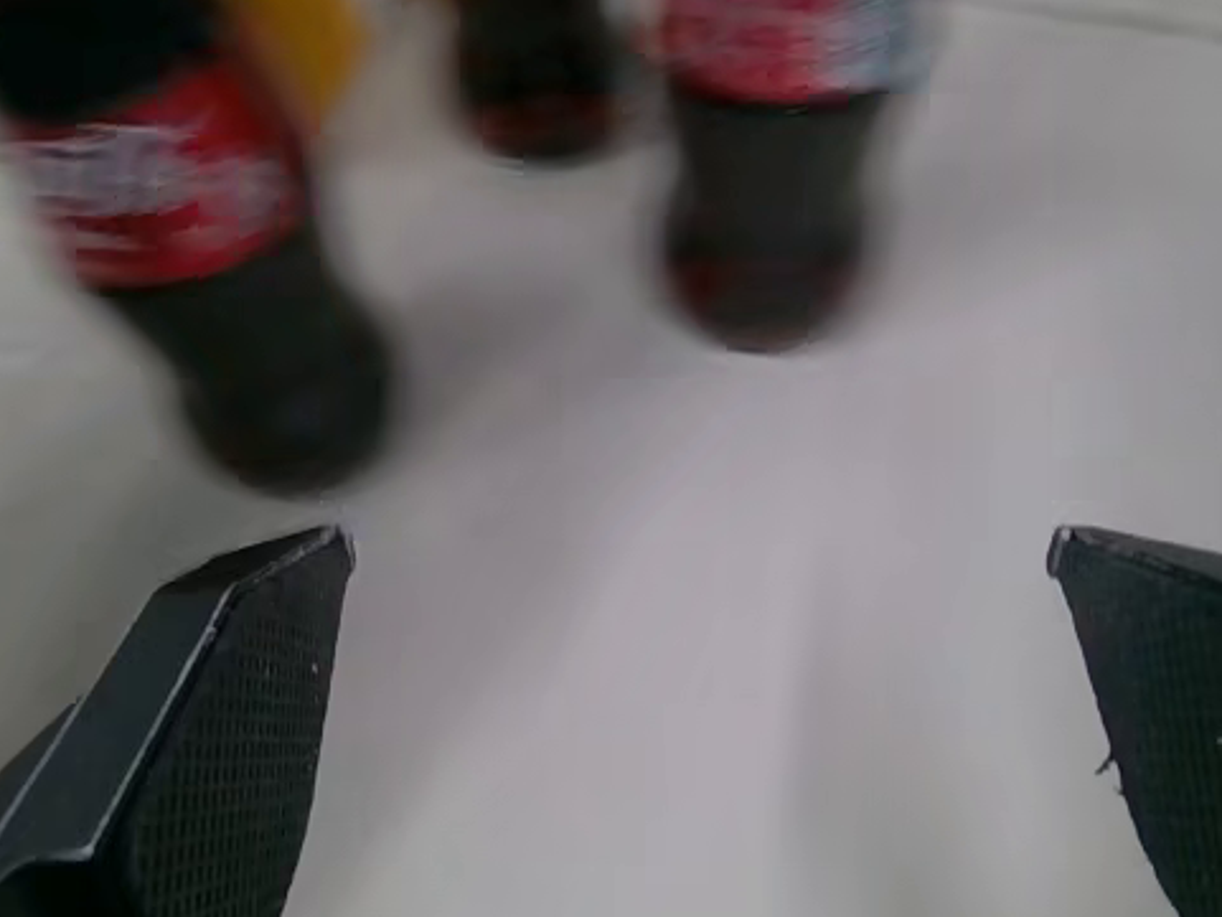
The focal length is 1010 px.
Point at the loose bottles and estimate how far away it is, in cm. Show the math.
Pixel: (196, 224)
Opposite edges: (47, 227), (286, 109)
Apparent span = √((286 - 47)² + (227 - 109)²) = 267 px
Real span ≈ 4.7 cm
Distance = focal length × real span / apparent span = 1010 × 4.7 / 267 = 17.8 cm
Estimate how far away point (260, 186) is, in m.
0.179
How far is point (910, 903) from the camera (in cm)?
18.7
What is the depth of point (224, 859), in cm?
6.8
